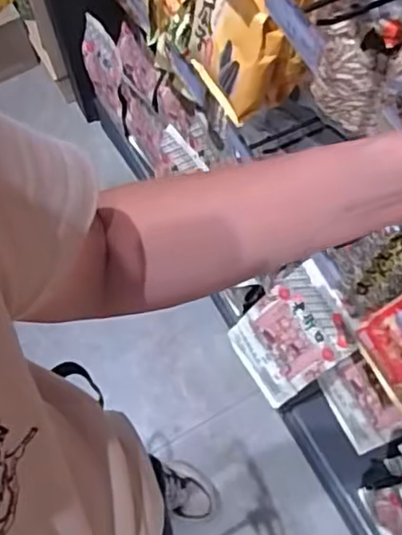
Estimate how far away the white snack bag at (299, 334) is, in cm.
120.2
